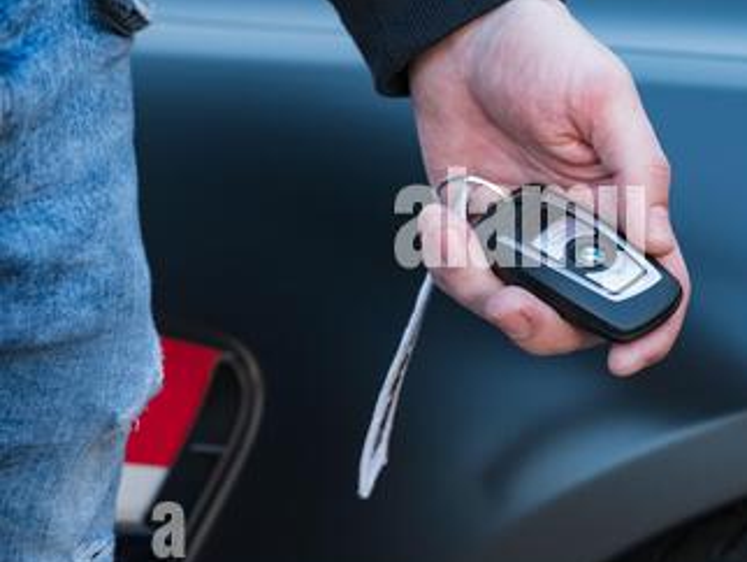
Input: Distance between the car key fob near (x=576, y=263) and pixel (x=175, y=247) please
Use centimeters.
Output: 19.3 centimeters
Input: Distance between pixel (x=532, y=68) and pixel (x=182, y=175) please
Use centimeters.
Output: 18.0 centimeters
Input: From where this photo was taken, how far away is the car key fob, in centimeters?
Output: 82.3 centimeters
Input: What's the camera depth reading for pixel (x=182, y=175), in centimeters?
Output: 94.6 centimeters
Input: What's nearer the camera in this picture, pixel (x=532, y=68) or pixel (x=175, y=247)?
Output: Pixel (x=532, y=68)
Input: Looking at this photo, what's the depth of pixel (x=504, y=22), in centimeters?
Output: 83.4 centimeters
